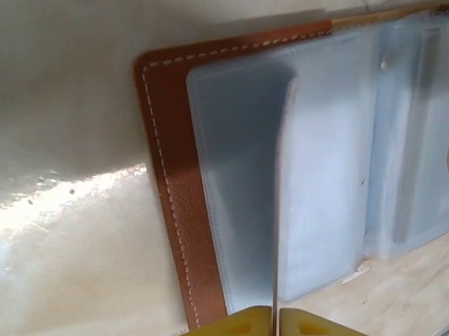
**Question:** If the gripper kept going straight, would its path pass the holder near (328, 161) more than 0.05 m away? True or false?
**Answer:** False

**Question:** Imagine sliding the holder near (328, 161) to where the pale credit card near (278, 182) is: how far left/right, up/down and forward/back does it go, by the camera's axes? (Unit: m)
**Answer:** Left 0.017 m, then down 0.007 m, then back 0.006 m

